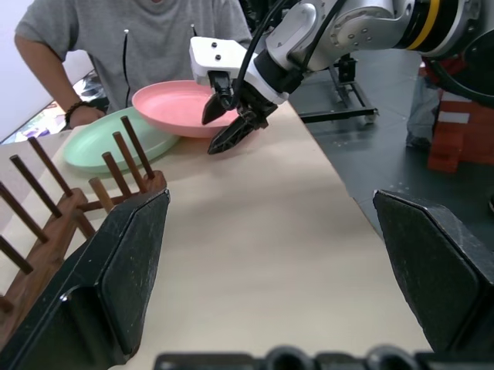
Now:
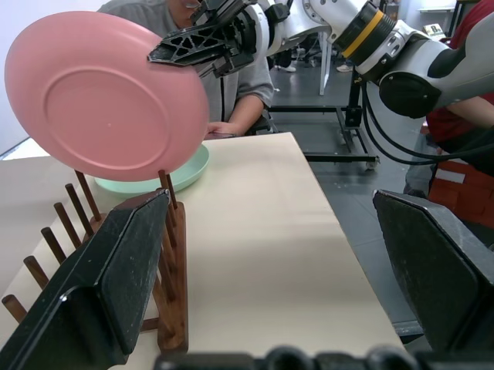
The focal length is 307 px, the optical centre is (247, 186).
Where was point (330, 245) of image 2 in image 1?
[323, 191]
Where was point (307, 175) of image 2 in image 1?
[294, 124]
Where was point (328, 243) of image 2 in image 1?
[320, 189]
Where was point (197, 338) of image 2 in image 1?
[177, 308]
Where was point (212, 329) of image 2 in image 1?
[194, 296]
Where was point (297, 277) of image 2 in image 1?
[287, 229]
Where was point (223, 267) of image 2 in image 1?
[205, 230]
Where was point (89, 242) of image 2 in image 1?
on the gripper
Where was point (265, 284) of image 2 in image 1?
[252, 241]
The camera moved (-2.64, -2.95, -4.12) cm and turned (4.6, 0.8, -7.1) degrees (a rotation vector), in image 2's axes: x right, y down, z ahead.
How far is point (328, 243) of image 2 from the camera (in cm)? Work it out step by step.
Match in image 1: (320, 189)
Lens distortion: small
Without the rotation = (320, 189) rotated by (-4.6, -0.8, 7.1) degrees = (313, 222)
Shift in y = 222 - 243 = -21 px
Pixels from centre = 222 - 186 = 36 px
Depth = (focal length · move down - pixels from centre · move ahead) / shift = (307 · (-2.95) - 36 · (-4.12)) / (-21) = (-905.65 - (-148.32)) / (-21) = -757.33 / (-21) = 36.1 cm
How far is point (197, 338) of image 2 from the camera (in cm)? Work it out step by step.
Match in image 1: (177, 308)
Lens distortion: small
Without the rotation = (177, 308) rotated by (-4.6, -0.8, 7.1) degrees = (153, 328)
Shift in x = 153 - 197 = -44 px
Pixels from centre = 153 - 247 = -94 px
Depth = (focal length · move right - pixels from centre · move ahead) / shift = (307 · (-2.64) - (-94) · (-4.12)) / (-44) = (-810.48 - 387.28) / (-44) = -1197.76 / (-44) = 27.2 cm
